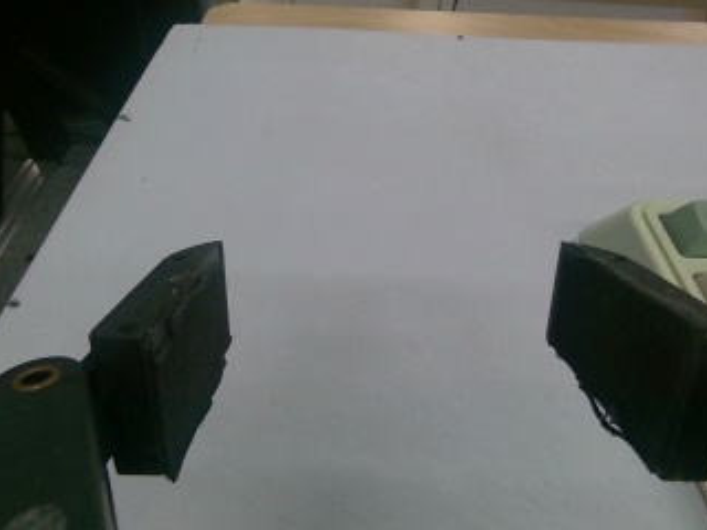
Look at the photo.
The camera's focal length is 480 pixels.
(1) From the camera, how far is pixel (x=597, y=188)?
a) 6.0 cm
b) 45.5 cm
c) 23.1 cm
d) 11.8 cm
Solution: c) 23.1 cm
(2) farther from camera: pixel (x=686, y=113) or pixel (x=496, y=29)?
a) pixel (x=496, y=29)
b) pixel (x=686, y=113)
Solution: a) pixel (x=496, y=29)
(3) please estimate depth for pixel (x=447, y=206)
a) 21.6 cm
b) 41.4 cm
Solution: a) 21.6 cm
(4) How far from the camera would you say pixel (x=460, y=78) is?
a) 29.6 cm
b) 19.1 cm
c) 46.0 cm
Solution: a) 29.6 cm
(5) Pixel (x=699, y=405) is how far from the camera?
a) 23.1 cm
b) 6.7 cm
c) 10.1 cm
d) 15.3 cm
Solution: b) 6.7 cm
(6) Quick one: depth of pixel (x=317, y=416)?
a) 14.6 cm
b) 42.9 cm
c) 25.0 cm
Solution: a) 14.6 cm
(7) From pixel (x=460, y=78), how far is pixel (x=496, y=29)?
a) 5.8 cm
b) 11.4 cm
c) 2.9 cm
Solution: b) 11.4 cm
